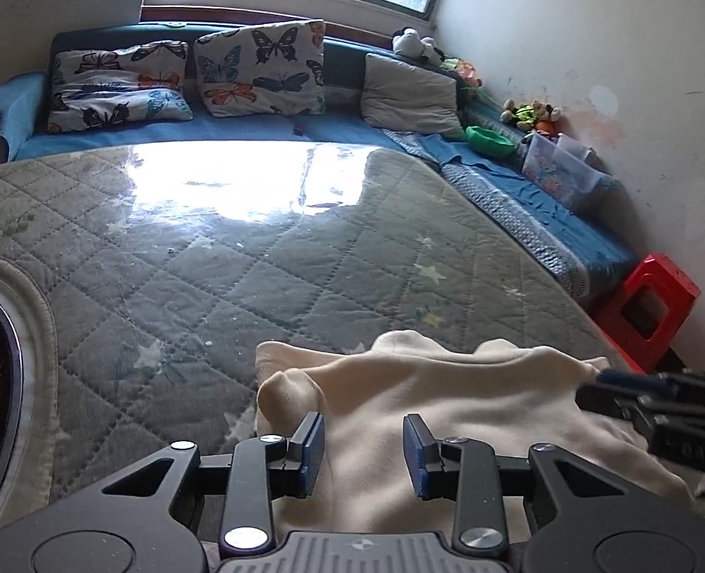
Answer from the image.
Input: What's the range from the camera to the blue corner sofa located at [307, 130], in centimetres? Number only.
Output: 158.3
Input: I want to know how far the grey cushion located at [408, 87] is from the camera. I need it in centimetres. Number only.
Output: 195.9
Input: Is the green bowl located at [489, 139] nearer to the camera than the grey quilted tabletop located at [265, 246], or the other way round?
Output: grey quilted tabletop
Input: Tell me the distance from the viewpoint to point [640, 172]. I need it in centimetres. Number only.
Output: 151.6
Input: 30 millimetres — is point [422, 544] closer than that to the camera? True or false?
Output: False
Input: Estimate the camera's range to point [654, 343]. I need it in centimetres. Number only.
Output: 125.9
